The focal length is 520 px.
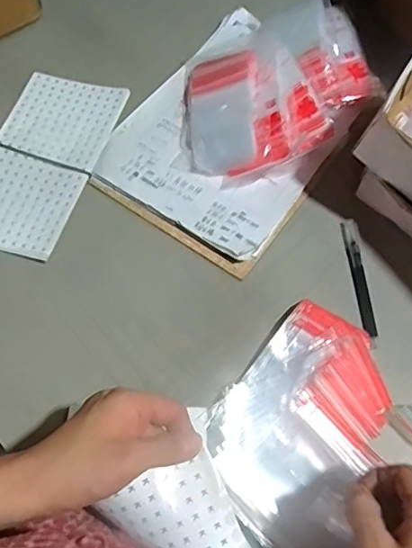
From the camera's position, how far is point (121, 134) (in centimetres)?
59.9

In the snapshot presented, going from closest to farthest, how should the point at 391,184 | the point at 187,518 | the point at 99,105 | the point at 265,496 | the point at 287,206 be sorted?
the point at 187,518, the point at 265,496, the point at 391,184, the point at 287,206, the point at 99,105

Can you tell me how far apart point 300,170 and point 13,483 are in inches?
16.24

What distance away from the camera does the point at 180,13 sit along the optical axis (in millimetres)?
749

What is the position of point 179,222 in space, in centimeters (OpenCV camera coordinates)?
(-2.7, -5.3, 54.6)

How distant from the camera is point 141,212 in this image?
54.9cm

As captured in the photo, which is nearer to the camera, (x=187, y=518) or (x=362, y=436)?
(x=187, y=518)

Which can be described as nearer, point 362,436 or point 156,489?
point 156,489

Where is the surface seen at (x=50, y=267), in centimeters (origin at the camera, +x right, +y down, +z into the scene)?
(-16.4, -0.6, 55.8)

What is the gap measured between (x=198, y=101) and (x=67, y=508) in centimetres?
44.1

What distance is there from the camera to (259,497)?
43.2 centimetres

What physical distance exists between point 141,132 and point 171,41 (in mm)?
214

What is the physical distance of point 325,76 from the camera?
22.92 inches

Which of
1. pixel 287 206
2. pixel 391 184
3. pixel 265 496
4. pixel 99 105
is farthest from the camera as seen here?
pixel 99 105

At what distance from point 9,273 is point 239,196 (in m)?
0.255

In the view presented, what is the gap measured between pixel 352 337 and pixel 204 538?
20.5 centimetres

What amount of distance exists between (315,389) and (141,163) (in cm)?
30.6

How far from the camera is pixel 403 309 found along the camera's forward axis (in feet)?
1.703

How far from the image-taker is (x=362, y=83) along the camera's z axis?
23.91 inches

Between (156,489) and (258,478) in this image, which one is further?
(258,478)

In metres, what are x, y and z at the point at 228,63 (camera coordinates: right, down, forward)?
(0.025, -0.237, 0.597)

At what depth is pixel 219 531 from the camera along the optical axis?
36.7cm

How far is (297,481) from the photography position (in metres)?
0.441
